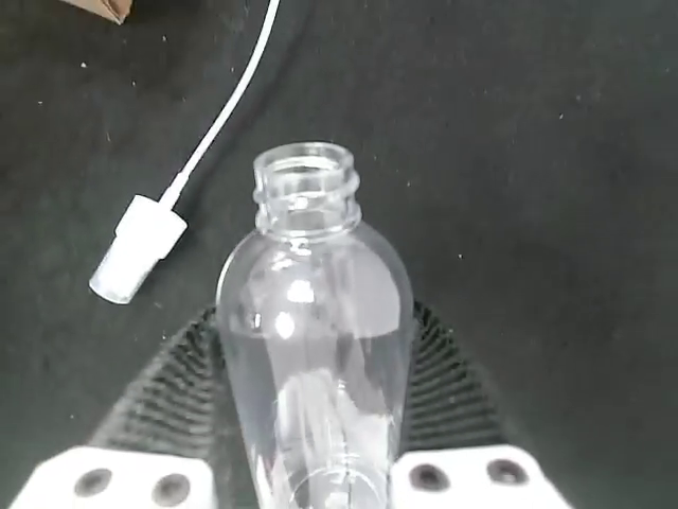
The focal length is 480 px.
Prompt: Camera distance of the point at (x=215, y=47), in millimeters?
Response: 203

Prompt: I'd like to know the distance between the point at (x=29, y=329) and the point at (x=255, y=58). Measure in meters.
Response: 0.15

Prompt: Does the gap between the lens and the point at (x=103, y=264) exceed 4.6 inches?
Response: Yes

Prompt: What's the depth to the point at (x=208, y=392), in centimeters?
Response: 10

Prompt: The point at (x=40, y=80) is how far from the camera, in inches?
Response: 8

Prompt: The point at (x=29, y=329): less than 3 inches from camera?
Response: No

